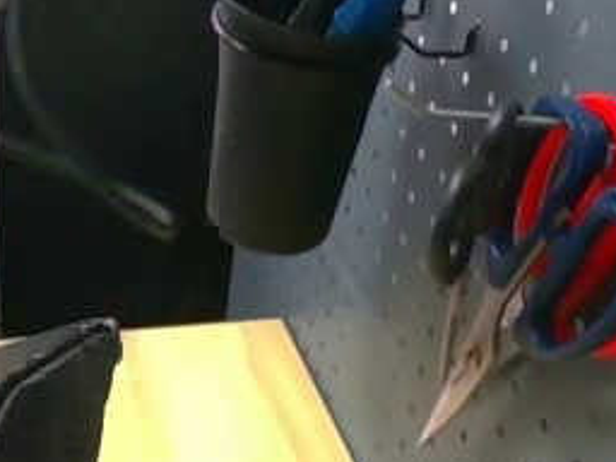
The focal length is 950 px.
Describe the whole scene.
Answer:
A grey perforated pegboard runs along the right, with scissors with red, blue and black handles hanging from a metal hook. A black cup holding some dark and blue items is mounted near the top. Below it is a pale wooden surface, with a dark area behind and a dark gripper part at the lower left.
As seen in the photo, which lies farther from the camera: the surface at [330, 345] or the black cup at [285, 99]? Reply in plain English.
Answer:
The more distant is the surface at [330, 345].
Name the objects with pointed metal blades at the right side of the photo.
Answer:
pairs of scissors
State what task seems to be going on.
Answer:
The gripper seems to be near a pegboard of tools, but the exact task isn't clear from this photo.
